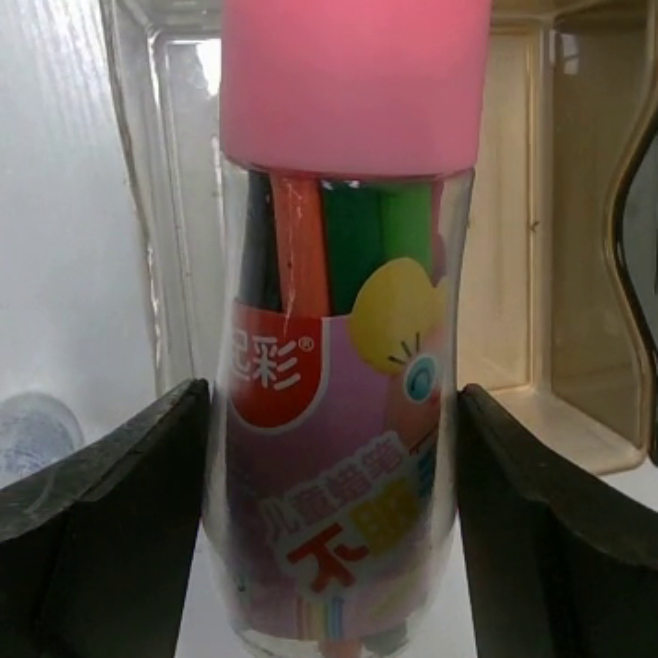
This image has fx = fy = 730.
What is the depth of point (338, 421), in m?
0.115
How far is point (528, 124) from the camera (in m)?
0.276
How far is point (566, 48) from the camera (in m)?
0.259
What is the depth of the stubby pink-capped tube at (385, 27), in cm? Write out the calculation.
True size ≈ 3.8 cm
Edges: (224, 21), (487, 31)
Size in pixels = sqrt((487 - 224)^2 + (31 - 21)^2) = 263 px
Distance = focal length * true size / size in pixels = 730 * 3.8 / 263 = 10.5 cm
